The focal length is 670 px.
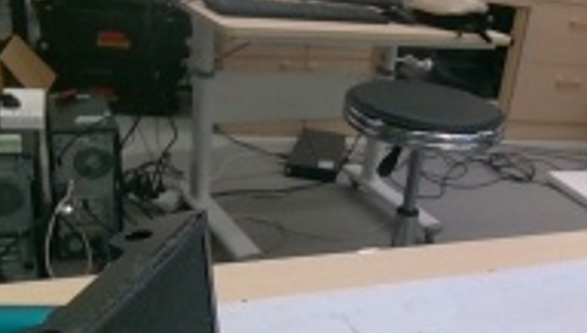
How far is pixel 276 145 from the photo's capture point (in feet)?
9.046

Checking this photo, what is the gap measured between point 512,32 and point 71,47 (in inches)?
73.39

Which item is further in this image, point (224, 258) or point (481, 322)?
point (224, 258)

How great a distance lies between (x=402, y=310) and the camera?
45.2 cm

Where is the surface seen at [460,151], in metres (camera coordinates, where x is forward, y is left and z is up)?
(1.211, -0.311, 0.029)

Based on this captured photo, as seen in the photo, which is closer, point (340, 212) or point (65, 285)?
point (65, 285)

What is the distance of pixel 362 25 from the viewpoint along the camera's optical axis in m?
1.631

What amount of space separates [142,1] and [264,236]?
1.295 metres

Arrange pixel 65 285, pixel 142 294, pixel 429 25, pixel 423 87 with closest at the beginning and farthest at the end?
pixel 142 294, pixel 65 285, pixel 423 87, pixel 429 25

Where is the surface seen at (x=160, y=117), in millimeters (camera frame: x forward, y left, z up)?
(2978, 545, 201)

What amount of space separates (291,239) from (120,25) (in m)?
1.336

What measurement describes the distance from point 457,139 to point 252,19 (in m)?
0.584

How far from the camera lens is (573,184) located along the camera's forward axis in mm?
2587

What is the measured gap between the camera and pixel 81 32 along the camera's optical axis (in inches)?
111.33

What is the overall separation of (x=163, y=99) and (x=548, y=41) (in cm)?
174.8

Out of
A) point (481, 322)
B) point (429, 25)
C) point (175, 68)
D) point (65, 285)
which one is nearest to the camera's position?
point (481, 322)

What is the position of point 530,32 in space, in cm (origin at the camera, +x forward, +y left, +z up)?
(296.0, -108.7, 62.1)

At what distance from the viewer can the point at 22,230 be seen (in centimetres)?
149.8

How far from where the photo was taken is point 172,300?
90 mm

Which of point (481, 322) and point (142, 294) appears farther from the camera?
point (481, 322)

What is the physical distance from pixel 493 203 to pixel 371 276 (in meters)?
2.023

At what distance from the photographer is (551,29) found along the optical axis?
2975 mm

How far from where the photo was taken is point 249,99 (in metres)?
2.084
